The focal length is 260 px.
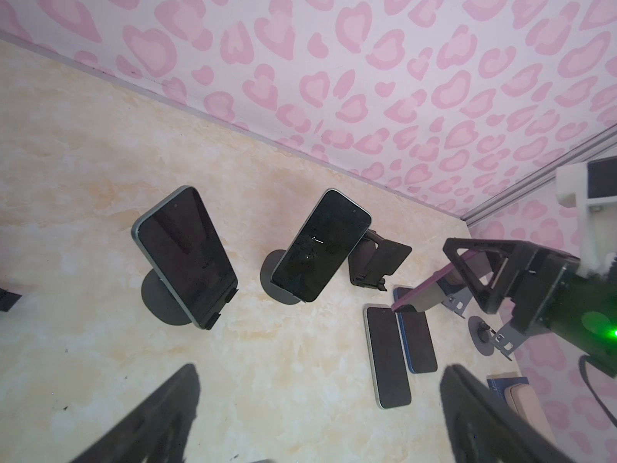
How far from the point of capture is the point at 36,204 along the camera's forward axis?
31.2cm

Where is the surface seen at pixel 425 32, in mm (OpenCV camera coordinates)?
(191, -302, 411)

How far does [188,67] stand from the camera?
0.448 metres

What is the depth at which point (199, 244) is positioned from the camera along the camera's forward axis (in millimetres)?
277

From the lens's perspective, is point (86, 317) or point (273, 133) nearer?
point (86, 317)

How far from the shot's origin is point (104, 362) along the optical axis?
0.914ft

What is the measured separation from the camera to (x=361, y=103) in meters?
0.508

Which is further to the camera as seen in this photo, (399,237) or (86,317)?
(399,237)

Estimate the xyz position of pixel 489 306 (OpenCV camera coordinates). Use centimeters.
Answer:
(15.8, 6.1, 21.8)

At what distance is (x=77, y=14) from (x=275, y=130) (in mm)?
325

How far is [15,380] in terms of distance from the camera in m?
0.246

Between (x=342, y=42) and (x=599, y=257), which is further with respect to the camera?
(x=342, y=42)

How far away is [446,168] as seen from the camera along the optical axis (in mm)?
658

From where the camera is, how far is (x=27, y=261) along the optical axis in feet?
0.939

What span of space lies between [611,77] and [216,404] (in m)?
0.851

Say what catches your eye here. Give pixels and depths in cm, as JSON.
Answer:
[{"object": "purple-cased phone", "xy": [424, 290], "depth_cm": 32.1}]

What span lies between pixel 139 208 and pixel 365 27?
16.64 inches

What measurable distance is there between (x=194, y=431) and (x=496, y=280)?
33.6 centimetres
